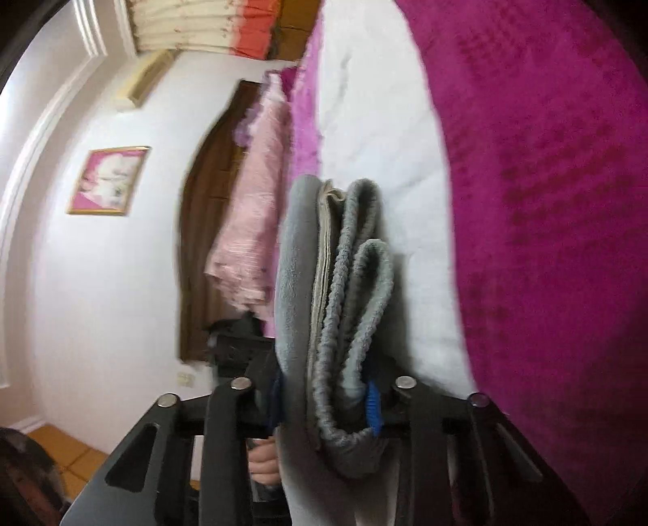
Of the spot at 261,69 and the ribbed elastic waistband located at 348,291, which has the smaller depth? Reply in plain English.

In the comparison between the spot at 261,69 and the ribbed elastic waistband located at 348,291, the closer to the camera is the ribbed elastic waistband located at 348,291.

please estimate depth for the spot at 186,319
Reply in plain English.

As far as I can tell, the spot at 186,319 is 1.205 m from the camera.

I want to know how far the spot at 225,357 is from the camera. Reply in plain English.

The distance between the lens and the spot at 225,357 is 0.252 m.

What's the distance to the spot at 261,81 from the camera position? Reply in plain English.

As far as I can tell, the spot at 261,81 is 1.652 m from the camera.

Which object lies further away from the lens, the spot at 225,399 or the spot at 380,173? Reply in plain English.

From the camera's viewpoint, the farther of the spot at 225,399 and the spot at 380,173 is the spot at 380,173.

